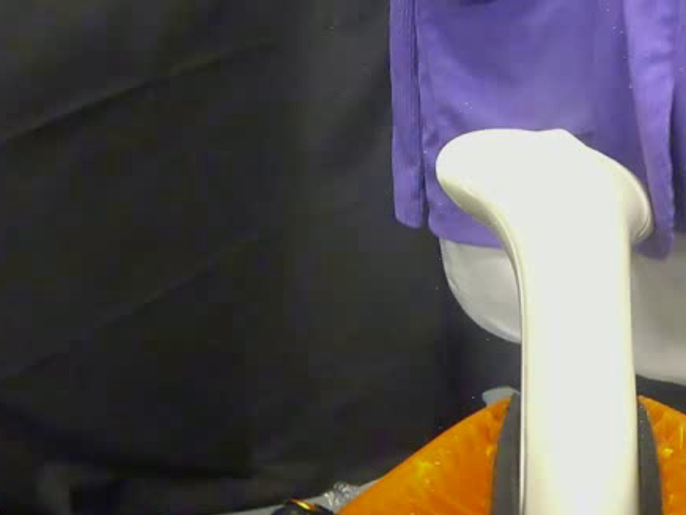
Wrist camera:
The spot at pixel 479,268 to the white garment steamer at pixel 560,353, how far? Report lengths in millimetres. Roughly 278 mm in a straight line.
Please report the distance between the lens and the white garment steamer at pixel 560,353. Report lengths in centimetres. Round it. It's roughly 12 cm from the lens.
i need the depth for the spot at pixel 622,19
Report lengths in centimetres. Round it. Around 21 cm.
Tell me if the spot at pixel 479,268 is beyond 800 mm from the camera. no
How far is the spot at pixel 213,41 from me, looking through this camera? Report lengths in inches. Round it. Roughly 30 in from the viewpoint.
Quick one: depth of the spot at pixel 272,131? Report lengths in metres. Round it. Somewhere near 0.88 m.
